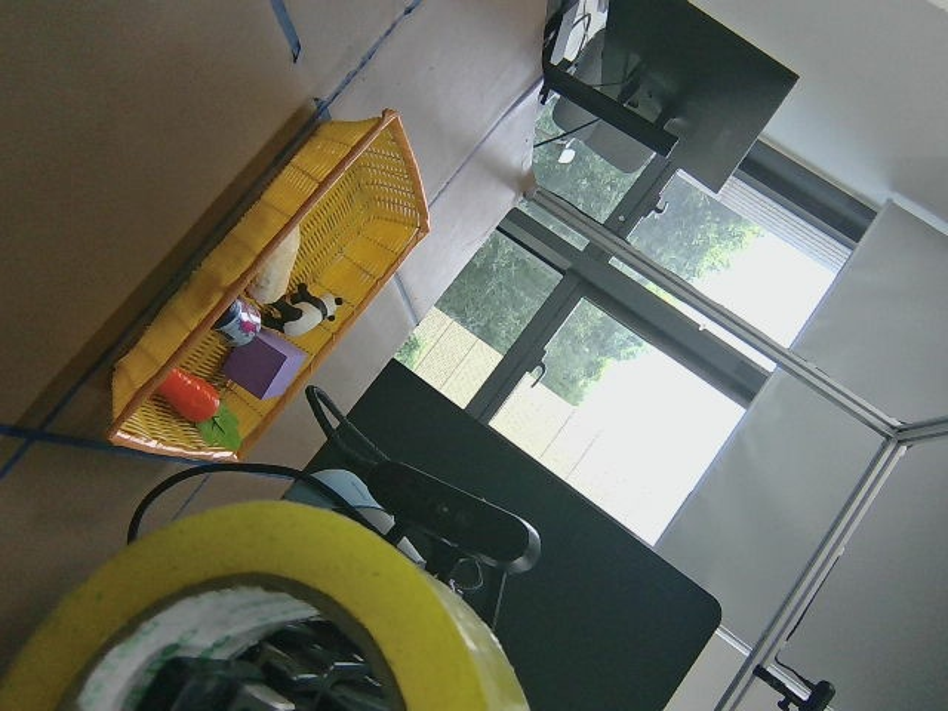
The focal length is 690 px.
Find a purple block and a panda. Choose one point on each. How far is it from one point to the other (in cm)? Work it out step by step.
Purple block: pixel (261, 366), depth ~ 79.3 cm
Panda: pixel (301, 310), depth ~ 82.0 cm
Offset in the image plane ~ 7.7 cm
Depth offset = 82.0 - 79.3 = 2.7 cm
Total distance = sqrt(offset in the image plane**2 + depth offset**2) = sqrt(7.7**2 + 2.7**2) = 8.2 cm
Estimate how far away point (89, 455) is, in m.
0.70
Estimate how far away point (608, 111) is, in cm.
126.1
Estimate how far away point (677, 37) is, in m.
1.08
